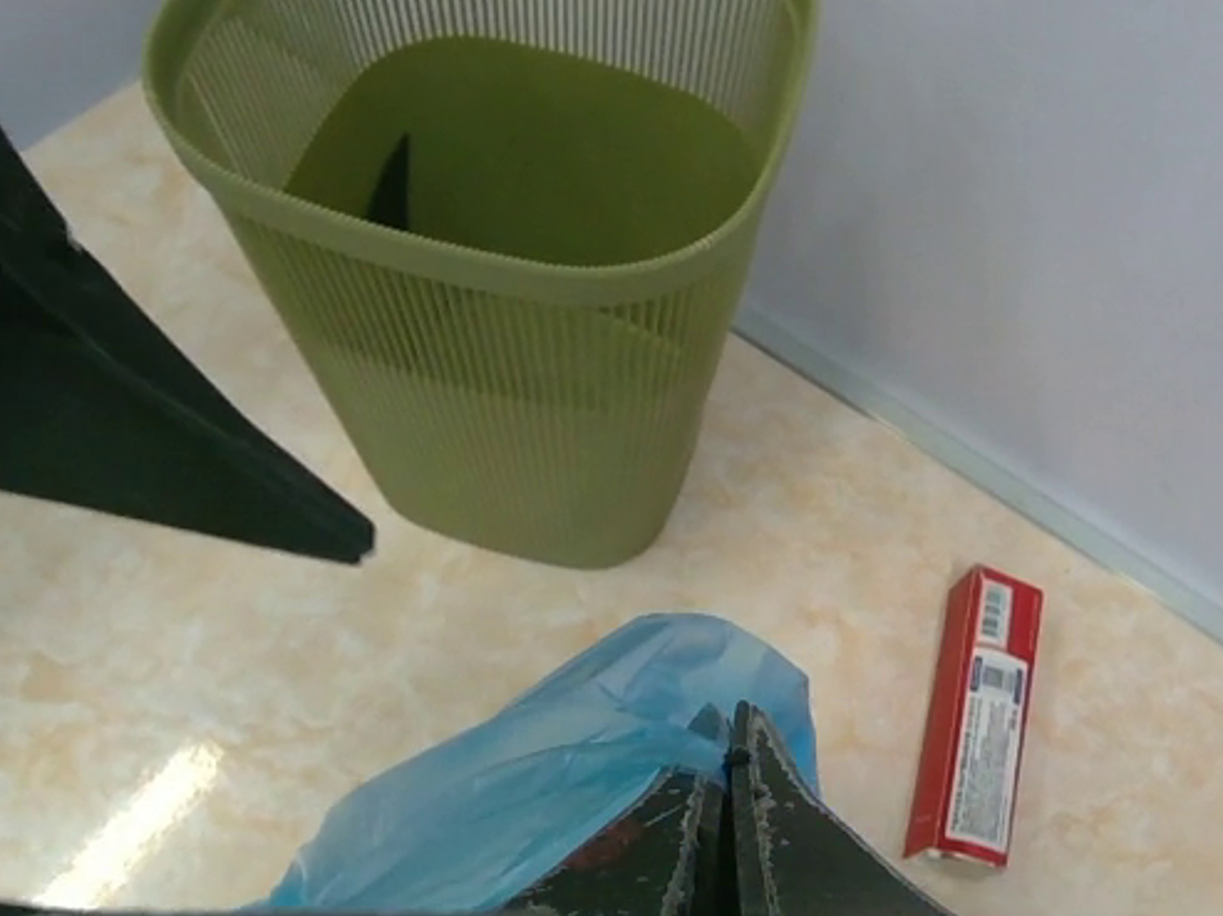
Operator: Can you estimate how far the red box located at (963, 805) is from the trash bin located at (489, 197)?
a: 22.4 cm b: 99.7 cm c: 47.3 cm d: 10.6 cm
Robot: c
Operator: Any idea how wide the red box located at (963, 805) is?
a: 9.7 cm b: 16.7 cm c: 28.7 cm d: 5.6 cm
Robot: d
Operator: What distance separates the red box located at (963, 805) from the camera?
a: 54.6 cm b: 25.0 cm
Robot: a
